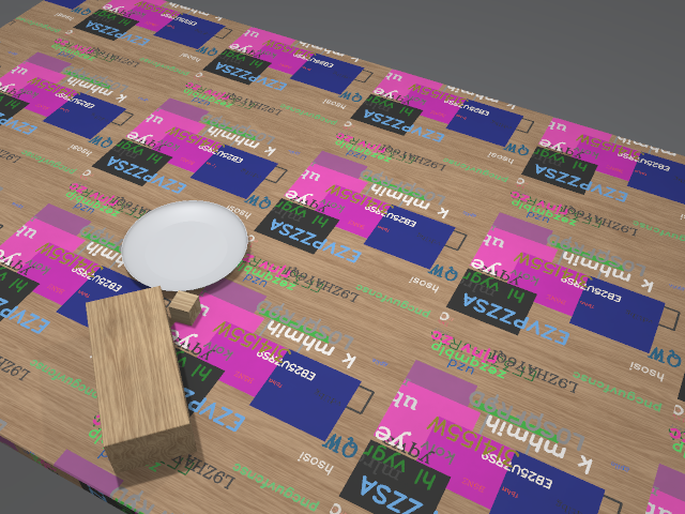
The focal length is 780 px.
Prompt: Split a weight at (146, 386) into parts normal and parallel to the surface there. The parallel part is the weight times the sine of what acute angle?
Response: 0 deg

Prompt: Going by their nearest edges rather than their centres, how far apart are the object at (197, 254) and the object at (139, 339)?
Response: 0.033 metres

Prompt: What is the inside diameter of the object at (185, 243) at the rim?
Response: 0.199 metres

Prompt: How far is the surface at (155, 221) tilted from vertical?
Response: 69 deg

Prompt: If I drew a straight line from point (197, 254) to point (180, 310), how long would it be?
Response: 0.142 metres

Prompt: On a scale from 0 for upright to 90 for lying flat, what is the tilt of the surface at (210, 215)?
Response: 71 deg

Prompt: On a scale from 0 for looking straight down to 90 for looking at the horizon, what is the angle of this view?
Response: 43 deg

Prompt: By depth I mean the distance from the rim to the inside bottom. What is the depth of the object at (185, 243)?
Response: 0.016 metres

